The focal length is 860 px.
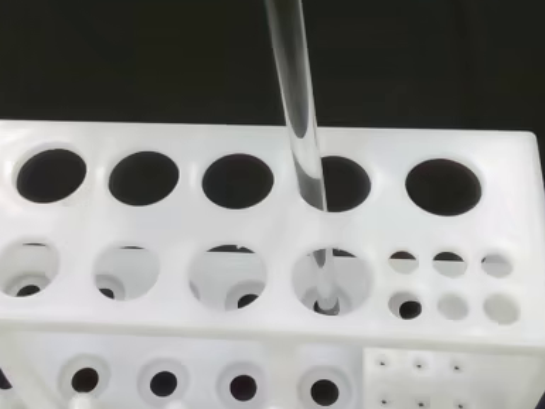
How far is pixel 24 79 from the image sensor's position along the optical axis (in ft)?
1.304

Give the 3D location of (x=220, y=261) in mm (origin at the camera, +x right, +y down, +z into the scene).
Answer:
(-20, 22, 335)

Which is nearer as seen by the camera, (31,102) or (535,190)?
(535,190)

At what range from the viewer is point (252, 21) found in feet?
1.359

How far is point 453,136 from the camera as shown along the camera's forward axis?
261 mm

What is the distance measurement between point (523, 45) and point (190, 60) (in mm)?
153

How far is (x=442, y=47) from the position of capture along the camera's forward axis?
1.319ft

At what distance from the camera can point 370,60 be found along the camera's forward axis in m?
0.399

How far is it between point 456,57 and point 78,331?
23.7 cm

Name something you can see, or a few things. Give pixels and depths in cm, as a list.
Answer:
- rack (169, 232): 24.5 cm
- rod (280, 33): 19.2 cm

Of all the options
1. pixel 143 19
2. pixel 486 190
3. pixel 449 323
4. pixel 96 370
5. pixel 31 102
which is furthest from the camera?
pixel 143 19

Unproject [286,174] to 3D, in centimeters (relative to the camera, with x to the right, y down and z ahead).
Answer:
(0.4, -0.9, 25.5)

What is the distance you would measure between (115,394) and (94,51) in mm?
175

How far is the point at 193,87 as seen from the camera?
39.3cm

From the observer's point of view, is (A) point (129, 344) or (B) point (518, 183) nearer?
(B) point (518, 183)

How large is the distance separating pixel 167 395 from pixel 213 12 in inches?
7.73

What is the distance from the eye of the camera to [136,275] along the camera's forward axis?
33.3 cm

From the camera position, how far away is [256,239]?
0.798 feet
